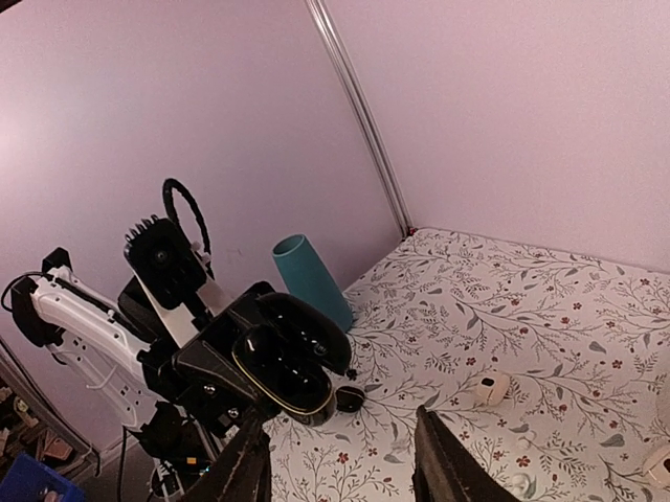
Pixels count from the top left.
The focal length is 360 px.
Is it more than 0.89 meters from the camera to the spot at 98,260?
no

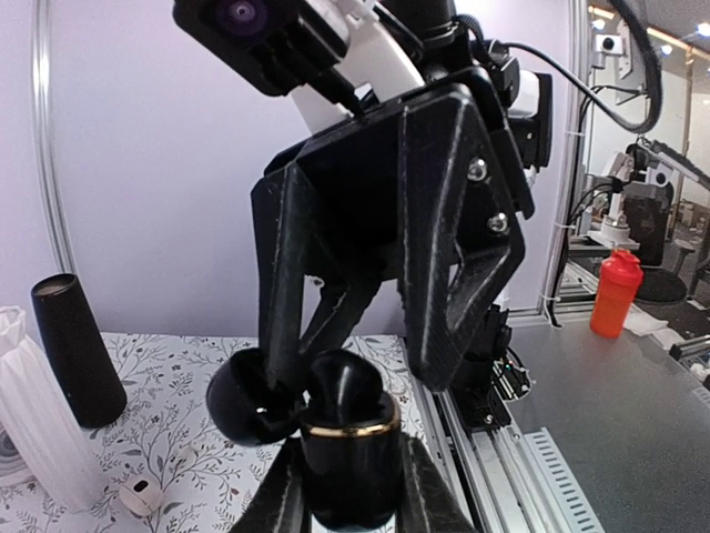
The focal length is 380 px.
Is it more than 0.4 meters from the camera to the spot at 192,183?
yes

